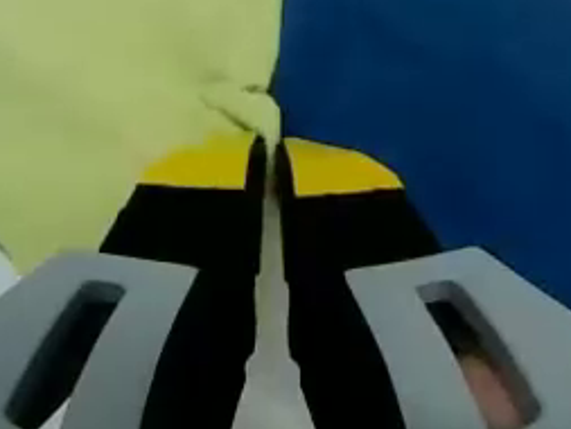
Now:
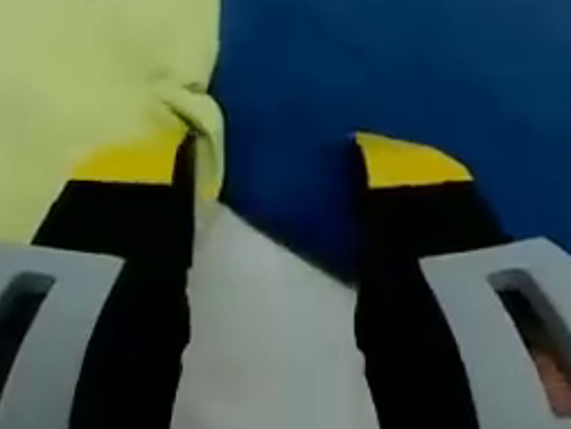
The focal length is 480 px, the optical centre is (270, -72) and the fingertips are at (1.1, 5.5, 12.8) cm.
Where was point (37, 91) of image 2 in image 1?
[92, 81]
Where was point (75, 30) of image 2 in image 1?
[132, 21]
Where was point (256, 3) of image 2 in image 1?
[316, 3]
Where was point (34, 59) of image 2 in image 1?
[90, 49]
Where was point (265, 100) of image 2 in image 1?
[321, 102]
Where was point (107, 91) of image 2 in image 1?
[157, 87]
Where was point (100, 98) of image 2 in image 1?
[150, 93]
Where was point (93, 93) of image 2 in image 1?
[143, 88]
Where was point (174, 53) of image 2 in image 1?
[230, 51]
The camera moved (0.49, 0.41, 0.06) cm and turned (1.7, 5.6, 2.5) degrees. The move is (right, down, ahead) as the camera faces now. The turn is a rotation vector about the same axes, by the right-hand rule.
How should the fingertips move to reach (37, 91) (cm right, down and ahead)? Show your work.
In image 1: (92, 81)
Lens distortion: too large to triangulate
Depth by eye ≈ 13.7 cm
Right of the camera ≈ -7.6 cm
Down from the camera ≈ 5.3 cm
Offset = (right, down, depth) - fingertips = (-7.6, 5.3, 13.7) - (1.1, 5.5, 12.8) = (-8.7, -0.2, 0.9) cm
Would the fingertips close on that exact spot? no
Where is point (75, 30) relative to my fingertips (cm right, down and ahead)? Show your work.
In image 1: (132, 21)
Lens distortion: too large to triangulate
Depth by eye ≈ 16.0 cm
Right of the camera ≈ -7.0 cm
Down from the camera ≈ 3.7 cm
Offset = (right, down, depth) - fingertips = (-7.0, 3.7, 16.0) - (1.1, 5.5, 12.8) = (-8.1, -1.8, 3.2) cm
Would the fingertips close on that exact spot? no
